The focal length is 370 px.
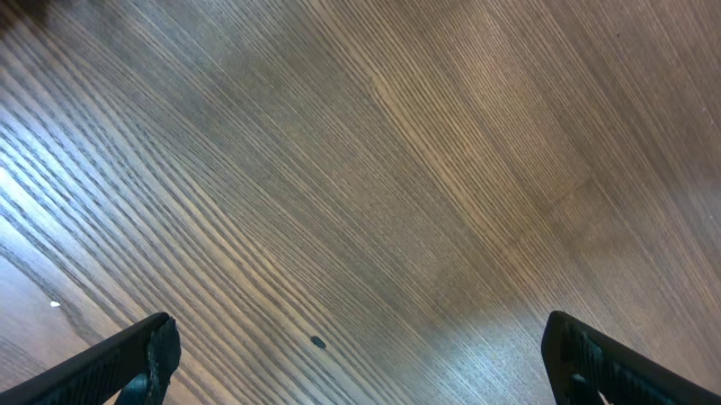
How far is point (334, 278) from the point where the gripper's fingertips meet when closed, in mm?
164

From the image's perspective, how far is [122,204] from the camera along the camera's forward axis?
0.222m

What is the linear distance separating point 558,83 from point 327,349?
0.844 ft

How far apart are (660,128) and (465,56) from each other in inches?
7.02

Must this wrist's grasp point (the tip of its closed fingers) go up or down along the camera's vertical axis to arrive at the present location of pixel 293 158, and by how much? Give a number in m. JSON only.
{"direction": "up", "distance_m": 0.063}

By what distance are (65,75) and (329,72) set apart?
0.492 feet

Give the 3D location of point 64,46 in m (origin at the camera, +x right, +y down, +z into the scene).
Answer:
(-0.165, -0.088, 0.202)

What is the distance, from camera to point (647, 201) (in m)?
0.300

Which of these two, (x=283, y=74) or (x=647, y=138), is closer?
(x=283, y=74)

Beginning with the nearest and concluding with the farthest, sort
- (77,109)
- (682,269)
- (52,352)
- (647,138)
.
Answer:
(77,109), (52,352), (647,138), (682,269)

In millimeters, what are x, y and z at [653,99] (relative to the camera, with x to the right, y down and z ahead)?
(230, -82, 283)

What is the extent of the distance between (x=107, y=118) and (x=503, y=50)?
10.11 inches

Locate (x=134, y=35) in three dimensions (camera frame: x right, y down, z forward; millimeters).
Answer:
(-130, -97, 207)

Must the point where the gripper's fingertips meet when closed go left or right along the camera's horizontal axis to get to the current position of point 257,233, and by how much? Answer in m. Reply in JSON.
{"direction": "left", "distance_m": 0.067}

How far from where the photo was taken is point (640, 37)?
0.272 m

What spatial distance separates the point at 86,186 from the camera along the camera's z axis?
0.216 meters

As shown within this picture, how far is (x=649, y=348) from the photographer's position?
12.96 inches

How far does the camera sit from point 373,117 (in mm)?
243

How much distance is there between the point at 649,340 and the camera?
0.327 m

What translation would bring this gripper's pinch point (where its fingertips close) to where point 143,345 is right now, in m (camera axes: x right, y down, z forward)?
(-0.048, -0.002, -0.014)

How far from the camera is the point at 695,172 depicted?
304mm

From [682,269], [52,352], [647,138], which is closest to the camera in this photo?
[52,352]

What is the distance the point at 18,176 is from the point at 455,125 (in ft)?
0.887

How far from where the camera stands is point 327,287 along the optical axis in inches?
10.14

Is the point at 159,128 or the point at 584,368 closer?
the point at 584,368

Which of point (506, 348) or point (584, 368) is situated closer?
point (584, 368)

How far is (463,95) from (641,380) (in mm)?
219
